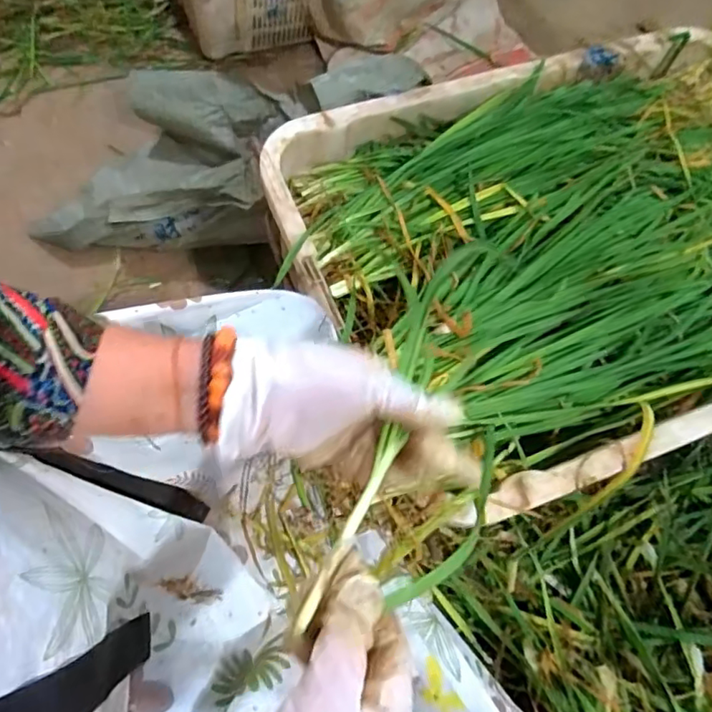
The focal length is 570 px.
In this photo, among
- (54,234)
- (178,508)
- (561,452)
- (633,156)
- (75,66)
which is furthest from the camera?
(75,66)

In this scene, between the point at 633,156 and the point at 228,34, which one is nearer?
the point at 633,156

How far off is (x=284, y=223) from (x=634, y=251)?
38.6cm

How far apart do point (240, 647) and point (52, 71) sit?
3.975 ft

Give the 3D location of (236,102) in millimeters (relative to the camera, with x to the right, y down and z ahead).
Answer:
(-223, -471, 1012)

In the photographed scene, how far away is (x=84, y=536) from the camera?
36.1cm

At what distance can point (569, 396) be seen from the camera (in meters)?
0.58

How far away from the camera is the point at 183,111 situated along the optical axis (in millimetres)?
988

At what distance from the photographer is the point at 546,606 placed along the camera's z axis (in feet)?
2.45

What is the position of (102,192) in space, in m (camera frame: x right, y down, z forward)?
(-0.477, -0.307, 1.003)

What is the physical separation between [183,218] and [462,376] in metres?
0.57

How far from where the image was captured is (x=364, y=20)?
1.18 m

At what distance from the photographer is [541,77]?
2.456 ft

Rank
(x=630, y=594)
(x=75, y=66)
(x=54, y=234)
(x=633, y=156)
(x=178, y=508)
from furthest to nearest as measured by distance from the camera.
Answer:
(x=75, y=66)
(x=54, y=234)
(x=630, y=594)
(x=633, y=156)
(x=178, y=508)

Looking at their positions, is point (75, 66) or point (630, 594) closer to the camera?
point (630, 594)

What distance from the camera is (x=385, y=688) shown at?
0.26 metres

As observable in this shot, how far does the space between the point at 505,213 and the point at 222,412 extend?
1.606 ft

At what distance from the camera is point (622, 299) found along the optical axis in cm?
63.9

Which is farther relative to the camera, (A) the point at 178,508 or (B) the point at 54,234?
(B) the point at 54,234

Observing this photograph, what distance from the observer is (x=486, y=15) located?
1404mm

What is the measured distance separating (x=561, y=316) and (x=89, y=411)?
47.9 cm

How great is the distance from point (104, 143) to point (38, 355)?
98.4 cm

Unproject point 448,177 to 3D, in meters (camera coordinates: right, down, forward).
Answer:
(0.105, -0.210, 0.669)
